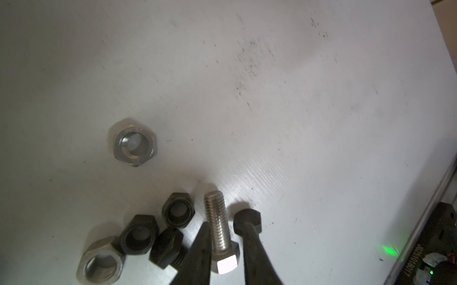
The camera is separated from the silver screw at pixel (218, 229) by 4 in.
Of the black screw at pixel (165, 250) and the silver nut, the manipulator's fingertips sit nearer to the black screw.
